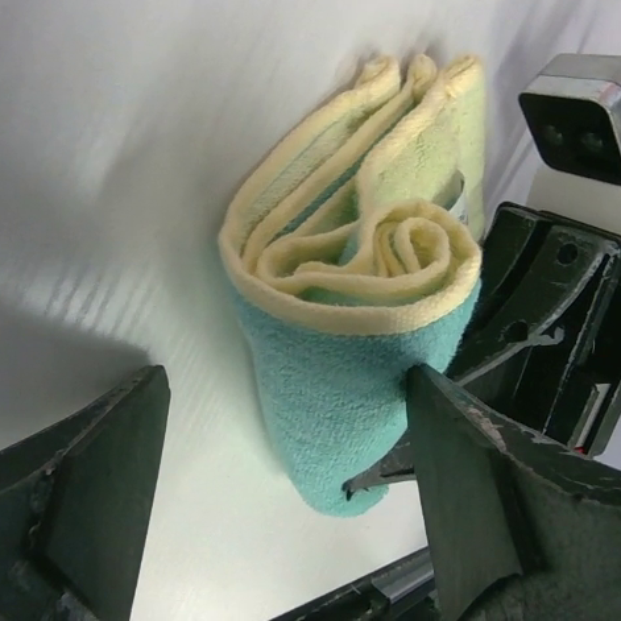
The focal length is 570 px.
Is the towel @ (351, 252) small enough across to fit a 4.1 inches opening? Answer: yes
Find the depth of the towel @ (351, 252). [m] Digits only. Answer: 0.146
